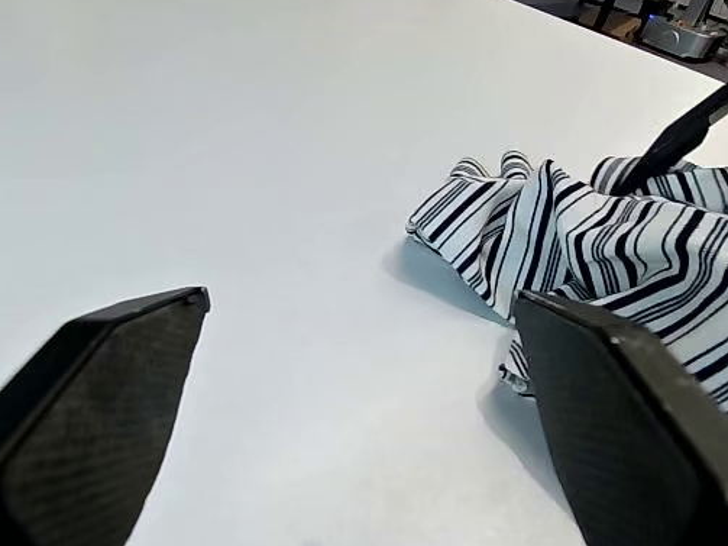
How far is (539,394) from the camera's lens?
0.280ft

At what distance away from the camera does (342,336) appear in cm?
20.2

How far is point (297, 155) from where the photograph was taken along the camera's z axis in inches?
12.02

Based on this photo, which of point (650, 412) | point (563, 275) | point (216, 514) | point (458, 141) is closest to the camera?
point (650, 412)

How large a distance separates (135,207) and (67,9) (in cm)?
33.7

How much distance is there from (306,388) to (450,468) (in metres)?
0.065

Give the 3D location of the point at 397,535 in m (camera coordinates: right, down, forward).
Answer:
(0.011, 0.089, 0.147)

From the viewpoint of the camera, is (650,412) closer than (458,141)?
Yes

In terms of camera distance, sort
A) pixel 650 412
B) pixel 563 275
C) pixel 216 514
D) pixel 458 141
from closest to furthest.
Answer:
pixel 650 412 → pixel 216 514 → pixel 563 275 → pixel 458 141

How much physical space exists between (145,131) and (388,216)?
17.3cm

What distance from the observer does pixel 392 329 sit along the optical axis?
0.209 meters

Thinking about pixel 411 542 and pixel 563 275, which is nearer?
pixel 411 542

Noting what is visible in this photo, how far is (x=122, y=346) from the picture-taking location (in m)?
0.069

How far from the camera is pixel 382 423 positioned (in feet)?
0.574

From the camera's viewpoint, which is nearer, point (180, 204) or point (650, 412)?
point (650, 412)

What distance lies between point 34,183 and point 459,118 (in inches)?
12.64

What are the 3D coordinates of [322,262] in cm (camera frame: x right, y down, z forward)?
(-2.2, -0.5, 23.4)

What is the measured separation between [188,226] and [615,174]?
248 mm

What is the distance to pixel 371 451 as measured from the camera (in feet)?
0.545

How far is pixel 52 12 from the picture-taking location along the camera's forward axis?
0.426 metres

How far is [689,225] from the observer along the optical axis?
17.5 centimetres

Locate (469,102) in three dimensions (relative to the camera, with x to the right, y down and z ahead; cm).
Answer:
(10.3, -16.6, 42.8)

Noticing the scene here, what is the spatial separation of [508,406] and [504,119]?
31.0 cm
